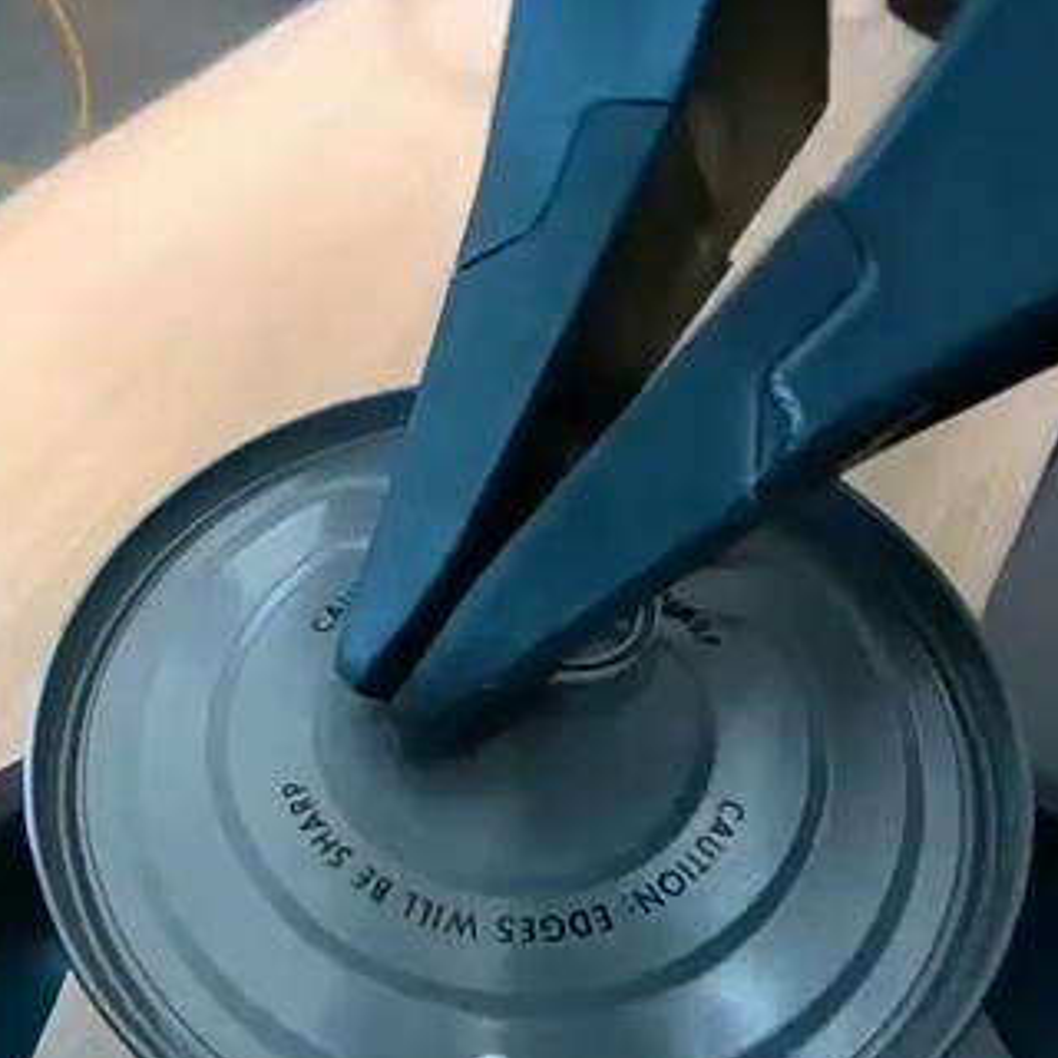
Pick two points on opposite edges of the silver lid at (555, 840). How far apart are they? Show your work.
Real size ~ 7.9 cm
Edges: (40, 714), (1004, 950)
Apparent size = sqrt((1004 - 40)**2 + (950 - 714)**2) = 992 px
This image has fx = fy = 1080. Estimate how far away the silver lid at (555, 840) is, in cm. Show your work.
Distance from the camera = focal length * real size / apparent size = 1080 * 7.9 / 992 = 8.6 cm
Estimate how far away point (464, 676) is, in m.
0.092
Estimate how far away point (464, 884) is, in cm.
8.4
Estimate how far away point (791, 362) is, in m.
0.076
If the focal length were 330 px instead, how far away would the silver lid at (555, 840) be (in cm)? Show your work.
Distance from the camera = focal length * real size / apparent size = 330 * 7.9 / 992 = 2.6 cm
